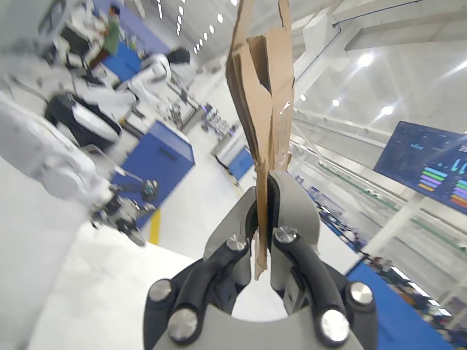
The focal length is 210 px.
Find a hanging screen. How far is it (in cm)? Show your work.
Position in the image: (449, 167)
Edge pixels: (429, 197), (459, 134)
Span in the image = sqrt((459 - 429)^2 + (197 - 134)^2) = 70 px
Physical span: about 87.4 cm
Distance = focal length * physical span / span in the image = 210 * 87.4 / 70 = 262.2 cm
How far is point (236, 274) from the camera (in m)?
0.082
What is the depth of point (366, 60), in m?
4.334
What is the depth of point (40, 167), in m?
0.382
